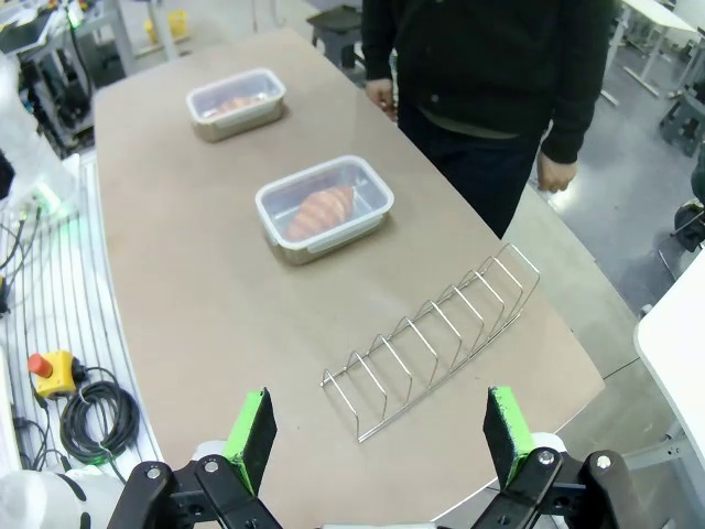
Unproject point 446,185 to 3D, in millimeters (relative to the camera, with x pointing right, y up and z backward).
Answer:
(168, 161, -684)

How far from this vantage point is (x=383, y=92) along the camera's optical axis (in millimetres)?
833

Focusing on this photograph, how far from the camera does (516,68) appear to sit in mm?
560

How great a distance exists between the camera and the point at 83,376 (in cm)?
61.5

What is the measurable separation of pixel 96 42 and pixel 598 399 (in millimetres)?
3894

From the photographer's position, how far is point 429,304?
0.566m

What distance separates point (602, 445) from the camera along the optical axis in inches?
49.39

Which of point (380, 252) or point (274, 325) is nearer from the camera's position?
point (274, 325)

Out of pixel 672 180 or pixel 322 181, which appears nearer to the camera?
pixel 322 181

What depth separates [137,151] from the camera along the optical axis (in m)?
0.725

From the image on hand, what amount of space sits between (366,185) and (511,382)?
37.8 cm

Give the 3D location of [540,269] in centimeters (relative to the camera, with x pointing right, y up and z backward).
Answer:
(84.8, 3.1, -166.4)

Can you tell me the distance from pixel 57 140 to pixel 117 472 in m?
2.450

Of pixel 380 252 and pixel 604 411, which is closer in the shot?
pixel 380 252

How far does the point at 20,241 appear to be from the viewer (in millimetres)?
754

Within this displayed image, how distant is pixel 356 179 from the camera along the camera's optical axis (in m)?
0.654

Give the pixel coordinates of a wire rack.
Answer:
[434, 335]

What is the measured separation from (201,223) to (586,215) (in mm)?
1942
